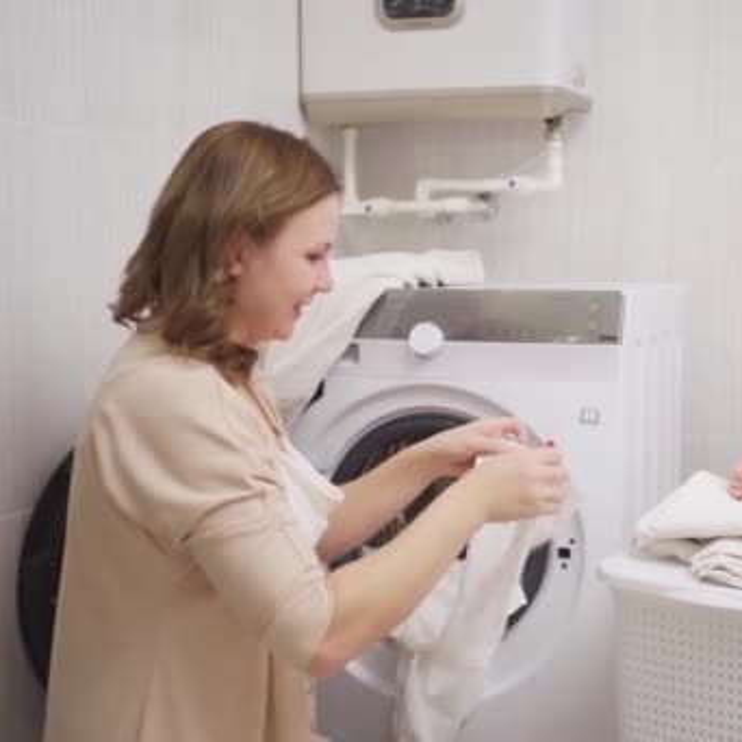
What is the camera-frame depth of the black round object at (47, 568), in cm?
158.3
